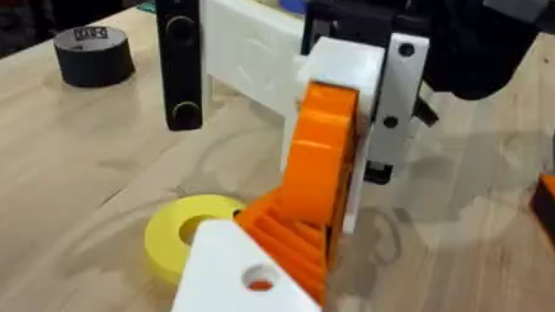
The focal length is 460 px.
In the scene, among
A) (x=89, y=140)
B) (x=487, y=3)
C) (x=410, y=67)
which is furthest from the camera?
(x=89, y=140)

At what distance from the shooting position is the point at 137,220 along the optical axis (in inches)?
15.99

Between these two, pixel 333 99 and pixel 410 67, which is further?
pixel 410 67

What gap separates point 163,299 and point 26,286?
0.099 m

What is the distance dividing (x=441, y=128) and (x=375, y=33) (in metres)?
0.361

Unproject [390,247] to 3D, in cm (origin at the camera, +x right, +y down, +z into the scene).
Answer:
(9.6, 7.8, 38.5)

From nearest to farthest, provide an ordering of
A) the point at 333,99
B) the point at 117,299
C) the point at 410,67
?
the point at 333,99
the point at 410,67
the point at 117,299

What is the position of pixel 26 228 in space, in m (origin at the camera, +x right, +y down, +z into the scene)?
(-0.203, 0.060, 0.395)

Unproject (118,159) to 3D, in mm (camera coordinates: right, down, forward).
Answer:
(-157, 3, 478)

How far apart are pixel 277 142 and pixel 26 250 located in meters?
0.252

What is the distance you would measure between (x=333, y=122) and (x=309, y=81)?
0.024 metres

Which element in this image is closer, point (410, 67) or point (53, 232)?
point (410, 67)

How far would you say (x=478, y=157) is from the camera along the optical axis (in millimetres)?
500

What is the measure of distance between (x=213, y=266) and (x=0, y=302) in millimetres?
293

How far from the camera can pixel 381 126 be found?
23.7cm

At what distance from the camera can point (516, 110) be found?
1.942 feet

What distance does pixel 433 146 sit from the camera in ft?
1.693

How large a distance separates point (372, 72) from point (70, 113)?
445mm

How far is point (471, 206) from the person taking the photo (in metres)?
0.433

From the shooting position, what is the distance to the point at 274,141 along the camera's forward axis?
1.680ft

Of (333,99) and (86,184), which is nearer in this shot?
(333,99)

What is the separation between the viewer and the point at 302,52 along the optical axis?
0.817 feet

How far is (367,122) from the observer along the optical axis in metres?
0.196
